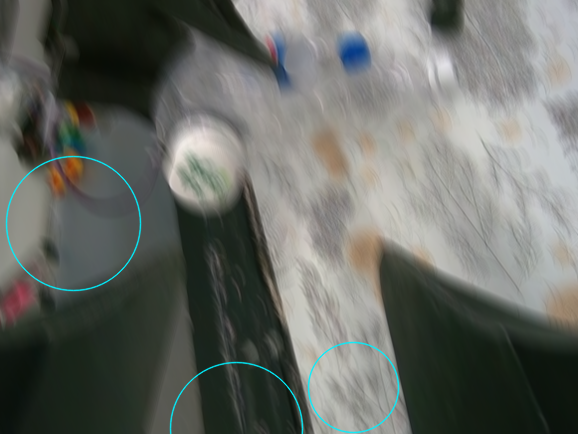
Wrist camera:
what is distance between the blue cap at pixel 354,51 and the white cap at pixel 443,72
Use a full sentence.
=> The white cap at pixel 443,72 lies at a distance from the blue cap at pixel 354,51 of about 110 mm.
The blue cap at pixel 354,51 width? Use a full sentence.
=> From the image, the width of the blue cap at pixel 354,51 is estimated at 33 mm.
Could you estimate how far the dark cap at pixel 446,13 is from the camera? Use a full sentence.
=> The estimated depth of the dark cap at pixel 446,13 from the camera is 362 mm.
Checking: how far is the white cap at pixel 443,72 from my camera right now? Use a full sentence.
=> The photo places the white cap at pixel 443,72 at a depth of 333 mm.
